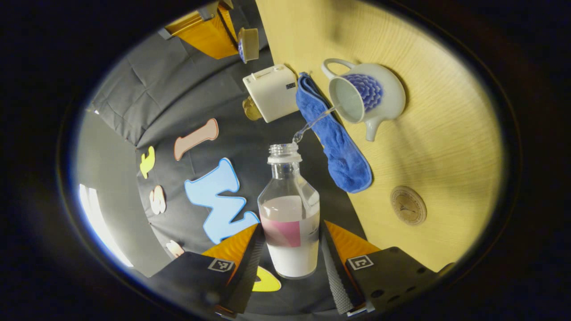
Q: Is the spot at pixel (325, 245) less than 4 centimetres out from the lens? Answer in JSON.
A: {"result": false}
Q: Is the spot at pixel (291, 146) less than 30 centimetres out from the lens? Answer in JSON.
A: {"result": true}
Q: Is the spot at pixel (337, 154) less than 17 centimetres out from the lens? Answer in JSON.
A: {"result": false}
Q: Is the spot at pixel (280, 67) less than 88 centimetres out from the lens? Answer in JSON.
A: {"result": true}
Q: Is the spot at pixel (321, 191) less than 27 centimetres out from the lens? Answer in JSON.
A: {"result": false}
